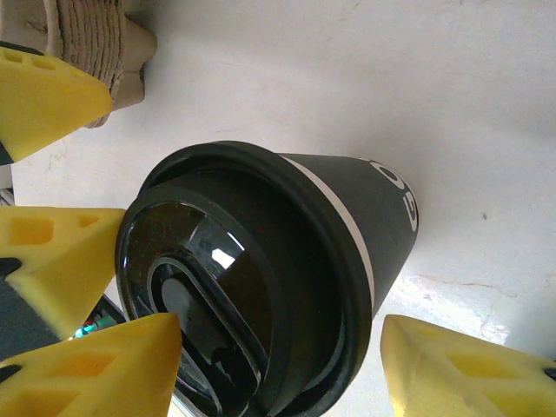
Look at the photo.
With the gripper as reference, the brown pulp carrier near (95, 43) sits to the left.
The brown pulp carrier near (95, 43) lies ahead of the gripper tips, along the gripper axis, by 7in.
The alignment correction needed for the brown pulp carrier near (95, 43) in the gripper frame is 5in to the left and 3in up.
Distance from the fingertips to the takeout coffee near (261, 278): 1in.
